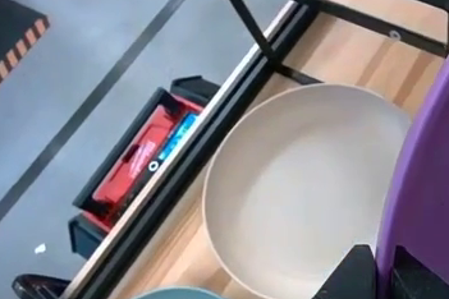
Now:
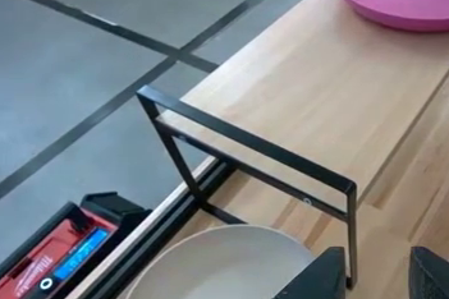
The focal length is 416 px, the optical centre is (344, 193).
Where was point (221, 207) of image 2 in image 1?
[297, 68]
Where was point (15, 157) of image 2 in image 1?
[111, 52]
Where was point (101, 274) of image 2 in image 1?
[183, 146]
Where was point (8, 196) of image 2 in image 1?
[112, 89]
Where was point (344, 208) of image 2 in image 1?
[444, 37]
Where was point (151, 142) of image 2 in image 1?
[229, 23]
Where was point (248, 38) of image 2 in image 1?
out of view
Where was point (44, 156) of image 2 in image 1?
[134, 48]
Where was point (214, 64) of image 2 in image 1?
out of view
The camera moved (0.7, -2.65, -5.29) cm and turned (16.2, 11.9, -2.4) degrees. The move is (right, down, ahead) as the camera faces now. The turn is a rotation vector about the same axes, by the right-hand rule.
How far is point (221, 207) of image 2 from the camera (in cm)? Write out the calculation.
Match in image 1: (297, 68)
Lens distortion: small
With the camera's turn undone = (297, 68) rotated by (-16.2, -11.9, 2.4) degrees = (213, 183)
Shift in y = 183 - 207 = -24 px
Pixels from centre = 183 - 193 = -10 px
Depth = (focal length * move down - pixels from centre * move ahead) / shift = (416 * (-2.65) - (-10) * (-5.29)) / (-24) = (-1102.4 - 52.9) / (-24) = -1155.3 / (-24) = 48.1 cm
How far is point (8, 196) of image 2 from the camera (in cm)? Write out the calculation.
Match in image 1: (112, 89)
Lens distortion: too large to triangulate
Depth by eye: about 159.2 cm
